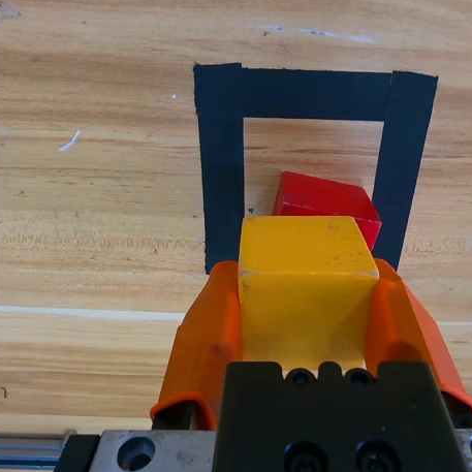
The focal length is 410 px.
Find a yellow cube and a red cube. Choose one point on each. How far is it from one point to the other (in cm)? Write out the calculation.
Yellow cube: at (308, 271), depth: about 12.1 cm
Red cube: at (303, 195), depth: about 16.9 cm
Difference in the image plane: about 2.9 cm
Depth difference = 16.9 - 12.1 = 4.8 cm
Straight-line distance = sqrt(difference in the image plane^2 + depth difference^2) = sqrt(2.9^2 + 4.8^2) = 5.6 cm
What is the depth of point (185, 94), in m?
0.173
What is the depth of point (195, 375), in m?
0.092
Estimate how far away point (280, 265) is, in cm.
12.2
